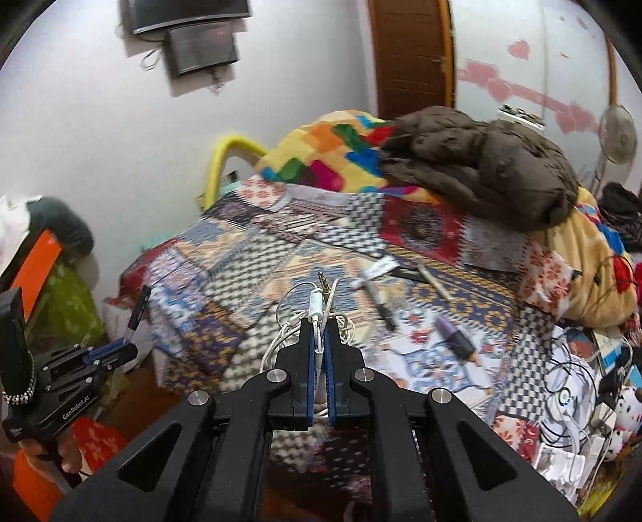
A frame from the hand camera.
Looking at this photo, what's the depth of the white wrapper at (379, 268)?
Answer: The depth is 44.3 centimetres.
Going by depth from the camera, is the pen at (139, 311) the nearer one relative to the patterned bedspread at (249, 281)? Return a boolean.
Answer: True
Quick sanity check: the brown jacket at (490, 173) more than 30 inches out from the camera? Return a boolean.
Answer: False
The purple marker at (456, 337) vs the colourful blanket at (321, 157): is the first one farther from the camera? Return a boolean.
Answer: False
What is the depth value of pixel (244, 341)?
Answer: The camera is 38.3 centimetres from pixel (244, 341).
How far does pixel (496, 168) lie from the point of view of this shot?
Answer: Around 33.5 centimetres.
